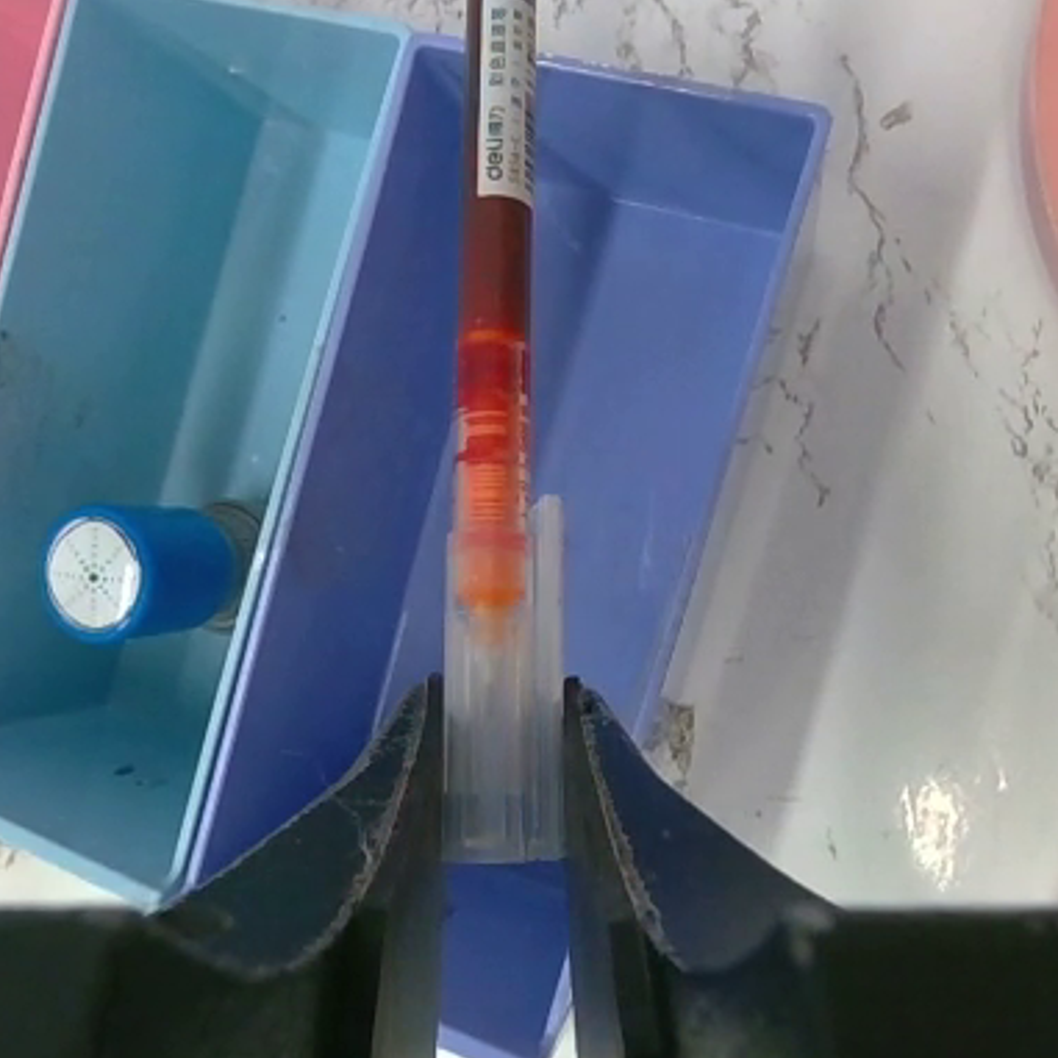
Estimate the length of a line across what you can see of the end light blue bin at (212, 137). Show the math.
Real size ≈ 16.4 cm
Opposite edges: (27, 844), (248, 1)
Size in pixels = √((248 − 27)² + (844 − 1)²) = 871 px
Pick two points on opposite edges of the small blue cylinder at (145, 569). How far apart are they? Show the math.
Real size ≈ 2.5 cm
Opposite edges: (145, 509), (145, 634)
Size in pixels = 634 − 509 = 125 px
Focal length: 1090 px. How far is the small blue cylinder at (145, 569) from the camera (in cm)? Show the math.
Distance = focal length × real size / size in pixels = 1090 × 2.5 / 125 = 21.8 cm
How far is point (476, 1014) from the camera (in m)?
0.188
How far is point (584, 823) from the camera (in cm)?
10.0
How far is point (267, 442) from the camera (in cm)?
27.4
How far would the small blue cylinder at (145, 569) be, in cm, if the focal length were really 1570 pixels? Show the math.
Distance = focal length × real size / size in pixels = 1570 × 2.5 / 125 = 31.4 cm
